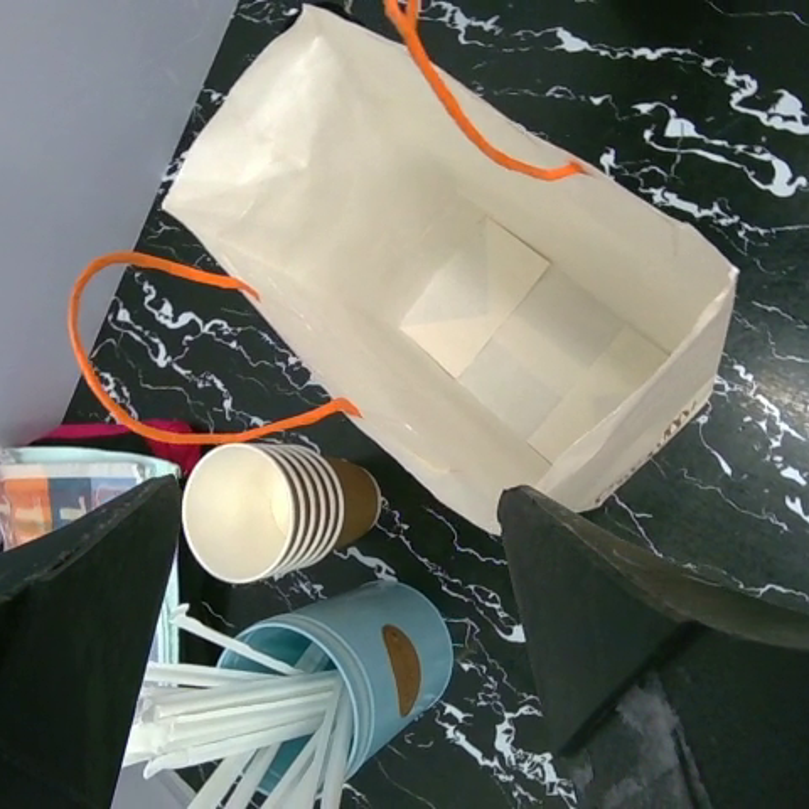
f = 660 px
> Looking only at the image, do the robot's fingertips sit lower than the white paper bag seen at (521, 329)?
Yes.
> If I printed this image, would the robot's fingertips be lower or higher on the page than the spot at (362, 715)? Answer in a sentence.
In the image, the robot's fingertips appear higher than the spot at (362, 715).
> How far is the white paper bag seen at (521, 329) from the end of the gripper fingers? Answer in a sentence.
The white paper bag seen at (521, 329) is located 37.6 cm from the end effector's fingertips.
